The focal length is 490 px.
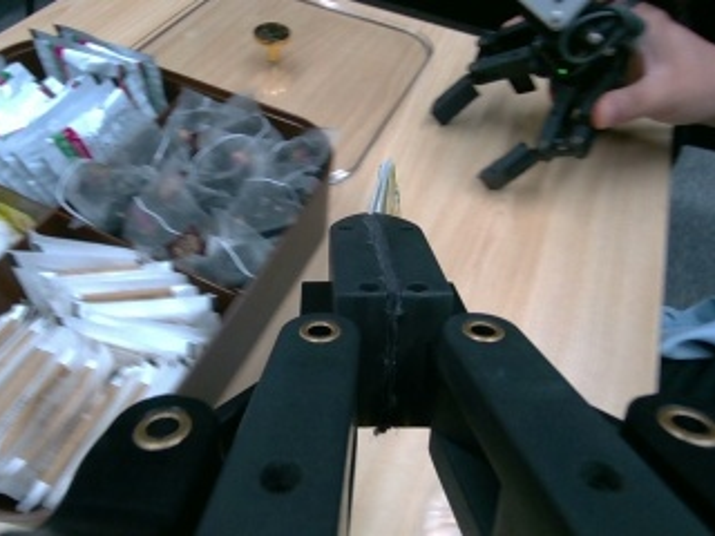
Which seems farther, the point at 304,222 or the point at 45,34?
the point at 45,34

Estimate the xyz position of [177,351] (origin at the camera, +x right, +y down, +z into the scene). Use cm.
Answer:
(-8.3, 3.9, 21.9)

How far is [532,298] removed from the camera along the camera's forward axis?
0.320 metres

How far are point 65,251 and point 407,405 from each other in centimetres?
22.2

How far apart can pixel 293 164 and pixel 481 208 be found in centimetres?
15.1

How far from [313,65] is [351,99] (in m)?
0.058

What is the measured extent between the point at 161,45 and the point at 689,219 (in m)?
1.317

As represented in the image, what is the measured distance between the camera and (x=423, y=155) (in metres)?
0.390

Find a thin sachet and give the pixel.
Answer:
[383,188]

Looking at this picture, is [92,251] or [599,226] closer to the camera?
[92,251]

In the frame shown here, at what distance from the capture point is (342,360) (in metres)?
0.072

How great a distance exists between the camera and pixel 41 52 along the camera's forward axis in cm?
31.9

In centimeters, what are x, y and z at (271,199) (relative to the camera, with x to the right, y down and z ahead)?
(-4.6, -3.7, 26.0)

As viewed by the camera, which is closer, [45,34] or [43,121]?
[43,121]

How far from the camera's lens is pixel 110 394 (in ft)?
0.668

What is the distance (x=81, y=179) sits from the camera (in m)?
0.252

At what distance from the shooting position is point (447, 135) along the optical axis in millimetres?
407

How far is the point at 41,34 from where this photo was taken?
0.316 m
